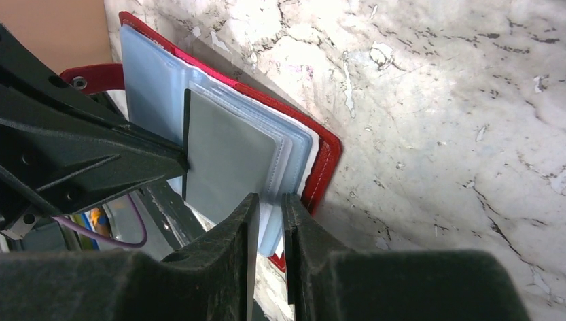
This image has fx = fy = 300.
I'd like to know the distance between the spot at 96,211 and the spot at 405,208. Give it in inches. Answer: 33.6
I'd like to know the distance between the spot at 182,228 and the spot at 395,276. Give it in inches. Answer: 12.6
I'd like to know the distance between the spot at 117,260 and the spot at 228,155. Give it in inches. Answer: 4.7
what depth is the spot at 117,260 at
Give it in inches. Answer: 1.3
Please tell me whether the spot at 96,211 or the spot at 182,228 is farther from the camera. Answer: spot at 96,211
